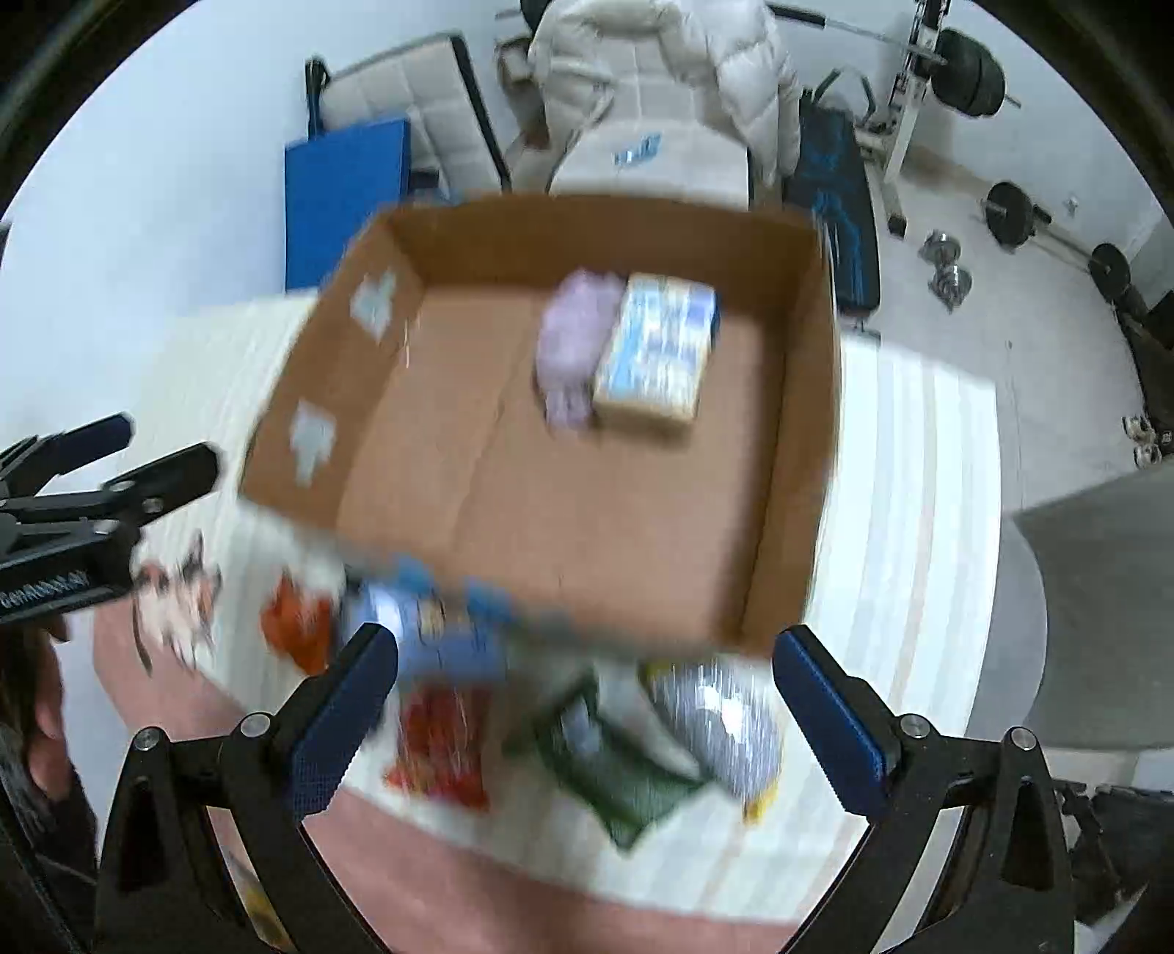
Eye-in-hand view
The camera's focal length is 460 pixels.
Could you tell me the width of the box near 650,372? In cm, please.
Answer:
The box near 650,372: about 5.7 centimeters.
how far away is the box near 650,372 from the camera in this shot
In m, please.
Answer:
Depth: 0.247 meters.
